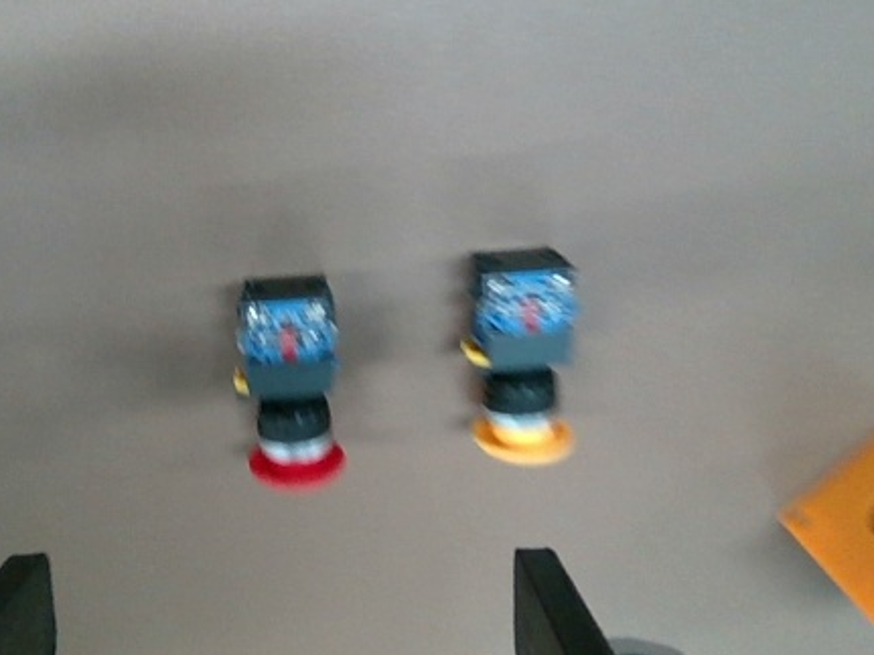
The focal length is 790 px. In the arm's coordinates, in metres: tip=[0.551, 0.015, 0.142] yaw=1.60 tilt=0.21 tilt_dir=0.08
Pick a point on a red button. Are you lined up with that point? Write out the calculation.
Red button: at (290, 378)
Where the gripper would land: (296, 334)
Offset right in the picture ≈ -0.002 m
Offset up in the picture ≈ -0.017 m
Picture right, in the arm's axes = (cos(yaw), sin(yaw)) = (cos(1.60), sin(1.60)) = (-0.029, 1.000)
Picture up, in the arm's axes = (-sin(yaw), cos(yaw)) = (-1.000, -0.029)
Move = offset right × picture right + offset up × picture up = -0.002 × (-0.029, 1.000) + (-0.017) × (-1.000, -0.029) = (0.017, -0.002) m
Goal = tip + move = (0.551, 0.015) + (0.017, -0.002) = (0.568, 0.013) m
Distance to move = √(0.017² + (-0.002)²) = 0.017 m
Lined up (within 0.02 m)? 0.017 < 0.02, so yes
